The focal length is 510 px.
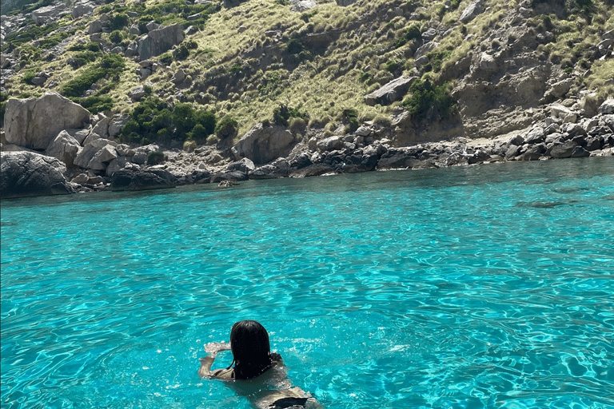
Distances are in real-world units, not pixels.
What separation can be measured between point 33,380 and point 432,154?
33.2 m

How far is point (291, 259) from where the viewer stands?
10.1m

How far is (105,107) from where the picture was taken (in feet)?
164

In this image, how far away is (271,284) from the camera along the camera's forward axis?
8367 millimetres

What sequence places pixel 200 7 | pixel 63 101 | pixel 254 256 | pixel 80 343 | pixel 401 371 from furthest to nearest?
pixel 200 7 → pixel 63 101 → pixel 254 256 → pixel 80 343 → pixel 401 371

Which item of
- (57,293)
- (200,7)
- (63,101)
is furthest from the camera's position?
(200,7)

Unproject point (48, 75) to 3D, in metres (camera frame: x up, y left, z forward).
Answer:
(15.14, 30.32, 59.66)

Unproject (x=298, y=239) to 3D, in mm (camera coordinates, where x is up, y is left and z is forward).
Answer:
(-832, 201, 12172)

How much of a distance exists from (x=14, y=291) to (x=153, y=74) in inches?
2085

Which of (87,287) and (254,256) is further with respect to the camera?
(254,256)

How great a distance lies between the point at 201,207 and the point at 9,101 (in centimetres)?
3362

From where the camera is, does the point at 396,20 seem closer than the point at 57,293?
No

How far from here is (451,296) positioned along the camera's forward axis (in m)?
7.00

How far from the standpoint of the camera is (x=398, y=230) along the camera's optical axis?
12.2m

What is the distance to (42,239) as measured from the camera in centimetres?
1516

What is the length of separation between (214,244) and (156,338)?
599 cm

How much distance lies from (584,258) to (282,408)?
6431 mm

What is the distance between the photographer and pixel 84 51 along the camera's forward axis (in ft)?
212

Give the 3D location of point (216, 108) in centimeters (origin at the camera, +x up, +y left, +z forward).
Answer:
(970, 914, 5125)

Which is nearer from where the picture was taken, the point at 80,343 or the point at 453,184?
the point at 80,343

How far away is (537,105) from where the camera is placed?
38.2 metres

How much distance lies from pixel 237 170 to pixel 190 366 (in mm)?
34183

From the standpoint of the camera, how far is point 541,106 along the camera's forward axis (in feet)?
124
